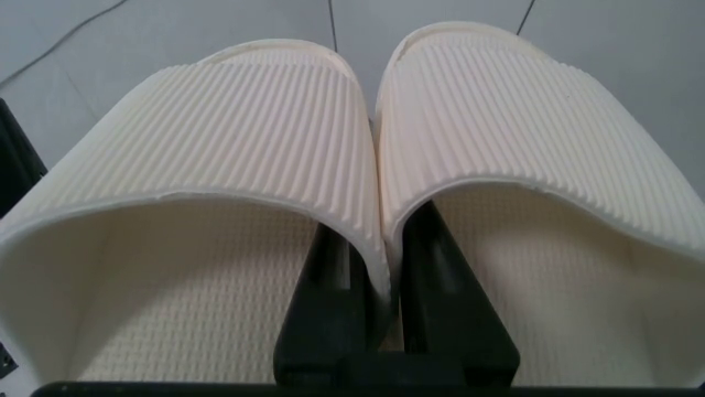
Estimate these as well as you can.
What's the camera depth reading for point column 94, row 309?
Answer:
12.3 cm
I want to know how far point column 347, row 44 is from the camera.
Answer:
54.7 cm
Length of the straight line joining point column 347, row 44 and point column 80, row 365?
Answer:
52.5 cm
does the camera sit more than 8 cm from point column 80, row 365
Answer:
yep
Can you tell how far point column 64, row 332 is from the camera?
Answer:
11.6 cm
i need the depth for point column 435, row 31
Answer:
17.0 cm
